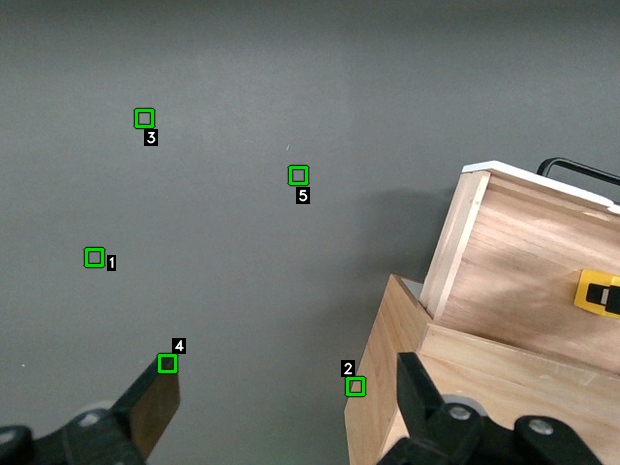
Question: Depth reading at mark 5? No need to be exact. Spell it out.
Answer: fifty-eight centimetres

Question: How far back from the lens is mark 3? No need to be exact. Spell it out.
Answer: fifty-six centimetres

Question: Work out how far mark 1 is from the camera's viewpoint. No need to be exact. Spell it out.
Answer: sixty-one centimetres

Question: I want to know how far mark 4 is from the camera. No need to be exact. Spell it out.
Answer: fourteen centimetres

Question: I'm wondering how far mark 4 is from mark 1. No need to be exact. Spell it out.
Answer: fifty-five centimetres

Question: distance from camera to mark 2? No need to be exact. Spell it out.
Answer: sixty-two centimetres

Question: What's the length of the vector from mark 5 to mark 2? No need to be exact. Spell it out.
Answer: thirty-six centimetres

